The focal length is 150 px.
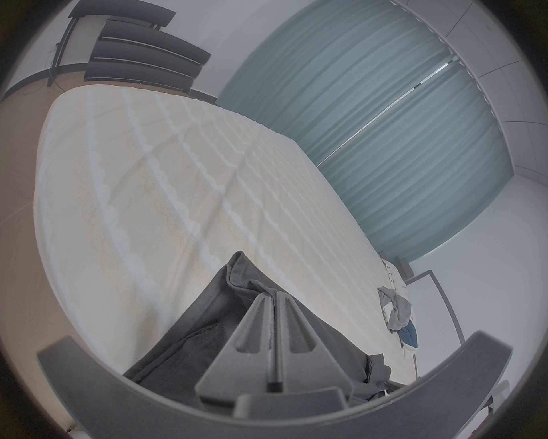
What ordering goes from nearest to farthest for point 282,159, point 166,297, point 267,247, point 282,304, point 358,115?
point 282,304 → point 166,297 → point 267,247 → point 282,159 → point 358,115

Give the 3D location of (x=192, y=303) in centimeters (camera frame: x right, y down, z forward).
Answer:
(-7.7, 8.1, 11.9)

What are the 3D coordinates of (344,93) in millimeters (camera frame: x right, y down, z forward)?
(728, -1274, 1121)

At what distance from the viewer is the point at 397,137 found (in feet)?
3.510

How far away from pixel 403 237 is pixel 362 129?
129.8 cm

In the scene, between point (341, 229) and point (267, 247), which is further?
point (341, 229)

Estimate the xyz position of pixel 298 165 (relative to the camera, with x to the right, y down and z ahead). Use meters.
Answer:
(0.139, -0.293, 0.767)

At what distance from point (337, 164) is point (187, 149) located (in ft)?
4.940

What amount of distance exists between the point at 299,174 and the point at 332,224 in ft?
0.890

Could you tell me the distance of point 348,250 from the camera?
0.579 metres

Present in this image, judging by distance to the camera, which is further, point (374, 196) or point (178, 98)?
point (374, 196)

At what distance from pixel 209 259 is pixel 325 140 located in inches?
63.54

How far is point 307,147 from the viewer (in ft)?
4.834

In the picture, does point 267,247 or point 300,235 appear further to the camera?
point 300,235

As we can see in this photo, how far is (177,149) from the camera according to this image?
0.210 m

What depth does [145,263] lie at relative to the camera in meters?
0.108

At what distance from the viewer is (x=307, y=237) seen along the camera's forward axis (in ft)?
1.210

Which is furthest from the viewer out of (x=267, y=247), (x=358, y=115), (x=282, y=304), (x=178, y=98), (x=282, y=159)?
(x=358, y=115)

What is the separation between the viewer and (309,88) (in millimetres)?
1238

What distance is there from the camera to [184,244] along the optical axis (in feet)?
0.485

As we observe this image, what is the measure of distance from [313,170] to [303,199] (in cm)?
64.3

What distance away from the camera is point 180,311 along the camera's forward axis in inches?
4.29

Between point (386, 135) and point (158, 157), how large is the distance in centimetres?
175.5
